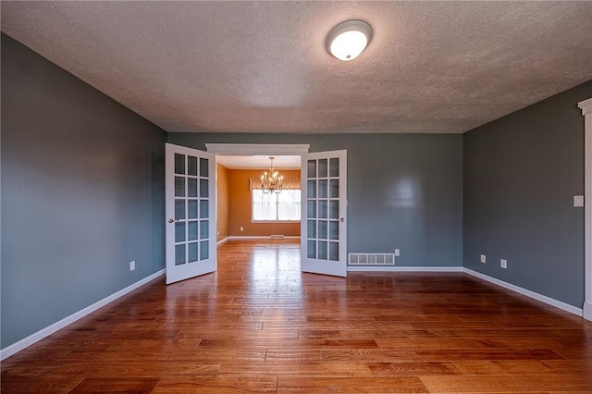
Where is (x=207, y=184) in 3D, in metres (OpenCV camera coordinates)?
(-1.49, -0.21, 4.31)

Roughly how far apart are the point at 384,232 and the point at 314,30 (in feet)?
11.5

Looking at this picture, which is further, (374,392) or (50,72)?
(50,72)

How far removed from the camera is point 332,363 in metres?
1.89

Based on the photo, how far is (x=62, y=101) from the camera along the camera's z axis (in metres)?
2.37

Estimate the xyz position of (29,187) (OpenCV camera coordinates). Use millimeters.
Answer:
(-2146, -78, 2061)

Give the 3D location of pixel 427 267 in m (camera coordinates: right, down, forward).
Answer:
(2.27, 1.22, 4.42)

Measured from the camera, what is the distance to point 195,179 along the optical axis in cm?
411

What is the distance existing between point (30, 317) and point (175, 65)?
7.91ft

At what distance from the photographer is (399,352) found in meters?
2.02

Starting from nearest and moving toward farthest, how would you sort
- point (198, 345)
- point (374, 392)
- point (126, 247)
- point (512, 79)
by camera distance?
point (374, 392)
point (198, 345)
point (512, 79)
point (126, 247)

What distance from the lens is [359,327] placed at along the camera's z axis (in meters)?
2.41

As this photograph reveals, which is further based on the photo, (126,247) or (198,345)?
(126,247)

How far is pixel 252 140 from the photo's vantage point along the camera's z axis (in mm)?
4379

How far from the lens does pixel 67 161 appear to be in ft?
7.98

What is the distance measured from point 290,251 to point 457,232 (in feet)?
11.5

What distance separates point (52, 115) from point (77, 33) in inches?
33.4

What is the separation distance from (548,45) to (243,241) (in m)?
7.43

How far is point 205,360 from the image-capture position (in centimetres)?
193

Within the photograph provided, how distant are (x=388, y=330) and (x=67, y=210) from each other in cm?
320

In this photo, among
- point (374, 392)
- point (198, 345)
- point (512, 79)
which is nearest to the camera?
point (374, 392)

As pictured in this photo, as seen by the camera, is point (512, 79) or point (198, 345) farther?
point (512, 79)

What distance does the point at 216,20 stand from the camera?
1.70 m
